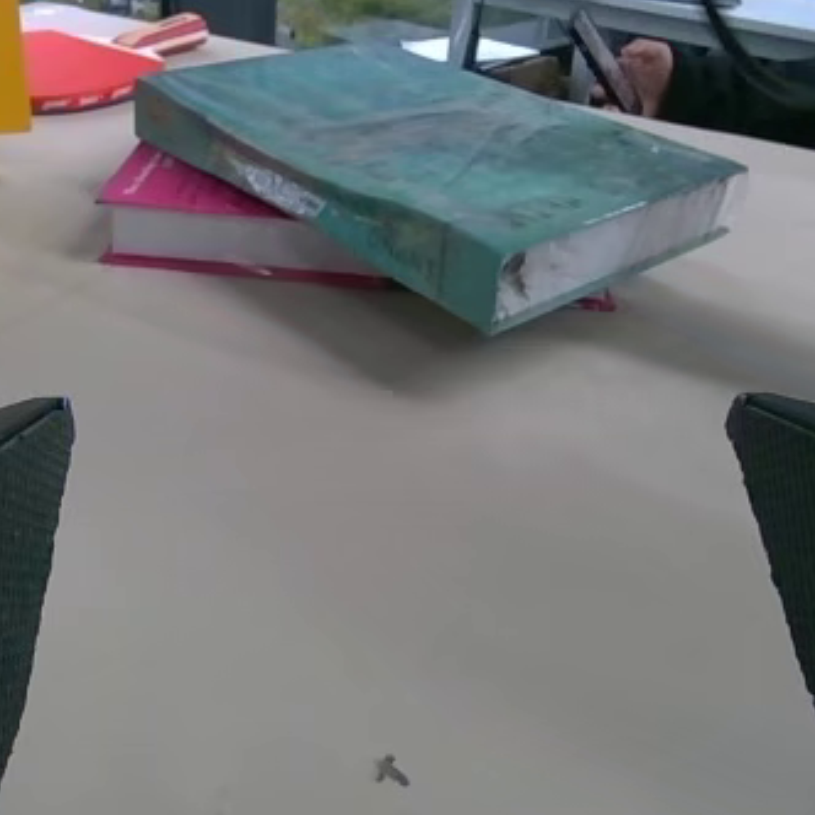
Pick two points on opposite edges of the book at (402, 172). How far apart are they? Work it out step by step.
Actual size ≈ 24.7 cm
Edge pixels: (142, 79), (657, 264)
Size in the image = √((657 − 142)² + (264 − 79)²) = 547 px
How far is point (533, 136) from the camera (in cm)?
43.5
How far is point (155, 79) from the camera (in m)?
0.460
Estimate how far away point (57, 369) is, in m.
0.348
